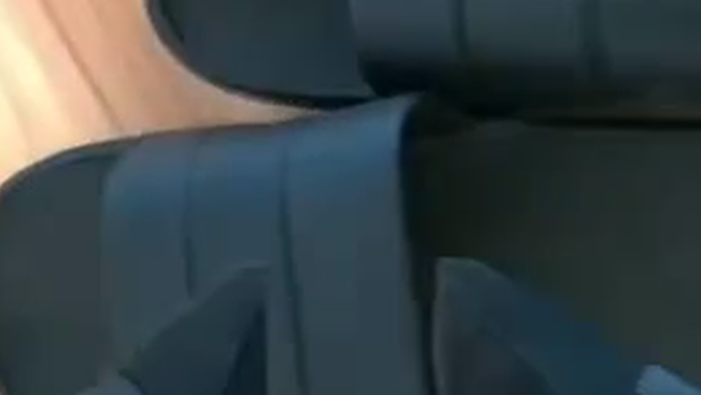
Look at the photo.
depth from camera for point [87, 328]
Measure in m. Somewhere near 0.217m.
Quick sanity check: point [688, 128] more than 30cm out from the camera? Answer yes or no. No.
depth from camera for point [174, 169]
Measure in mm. Roughly 173mm.
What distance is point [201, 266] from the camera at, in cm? Close to 16.8cm.
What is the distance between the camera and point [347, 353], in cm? Depth: 15.7cm.
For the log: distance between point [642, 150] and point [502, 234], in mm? Close to 35mm.
